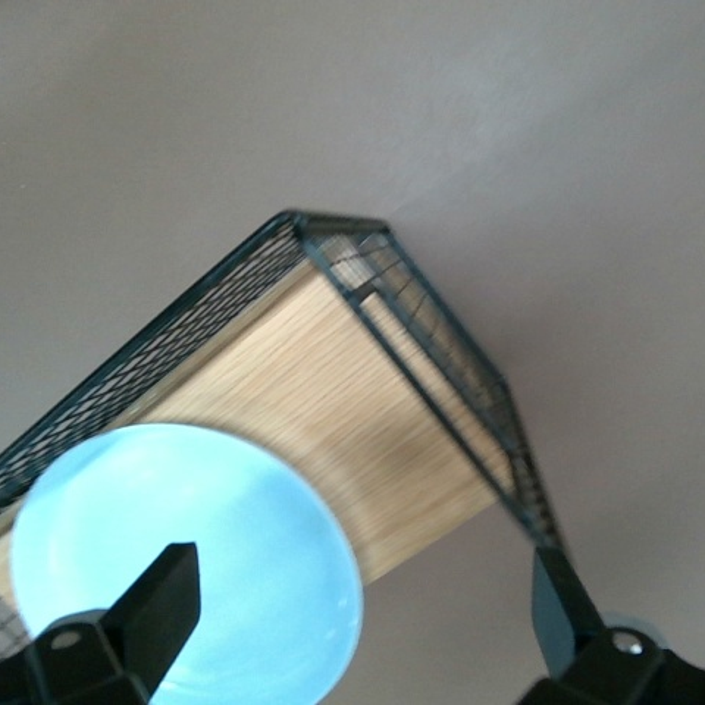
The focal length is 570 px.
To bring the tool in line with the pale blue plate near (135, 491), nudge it left.
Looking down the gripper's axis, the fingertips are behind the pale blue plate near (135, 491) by 0.13 m.
